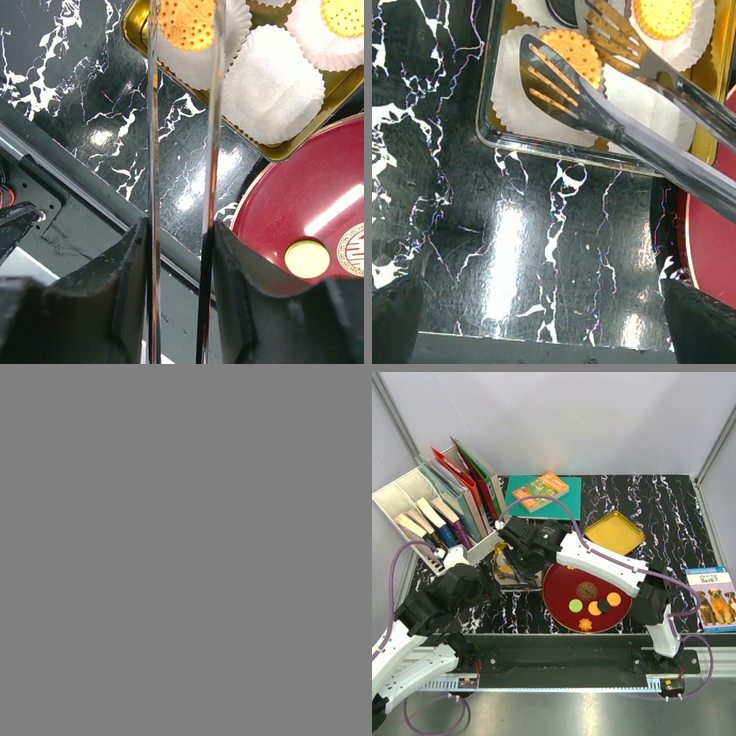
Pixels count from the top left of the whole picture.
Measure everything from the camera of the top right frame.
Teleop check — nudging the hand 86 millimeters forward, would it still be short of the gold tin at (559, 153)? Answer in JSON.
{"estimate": true}
